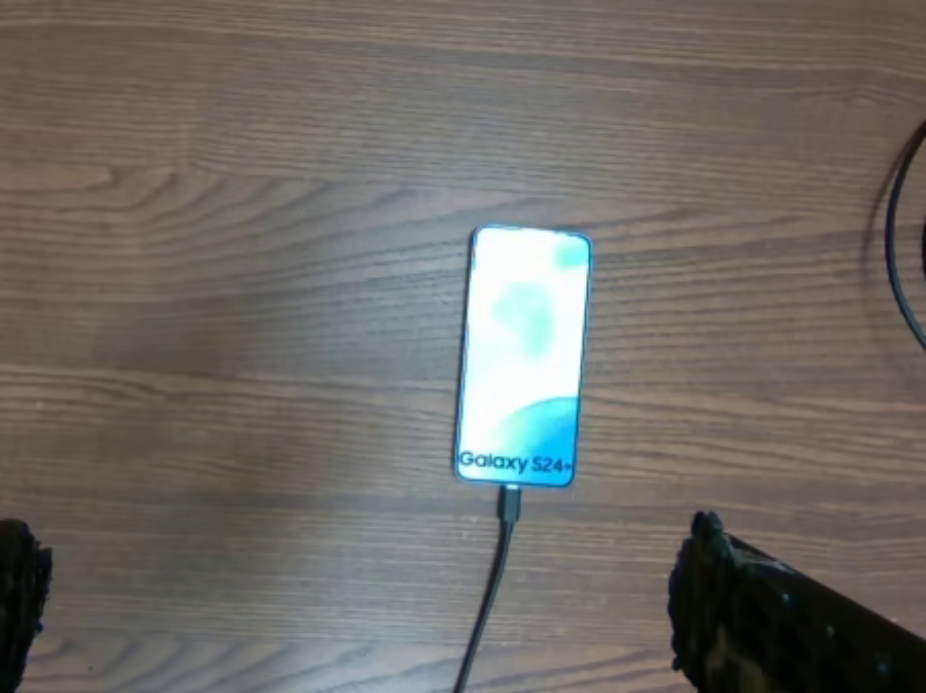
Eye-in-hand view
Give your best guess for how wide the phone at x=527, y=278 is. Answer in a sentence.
The width of the phone at x=527, y=278 is 75 millimeters.
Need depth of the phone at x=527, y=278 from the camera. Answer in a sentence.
As far as I can tell, the phone at x=527, y=278 is 413 millimeters from the camera.
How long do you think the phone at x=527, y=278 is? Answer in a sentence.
Tip to tip, the phone at x=527, y=278 measures about 158 millimeters.
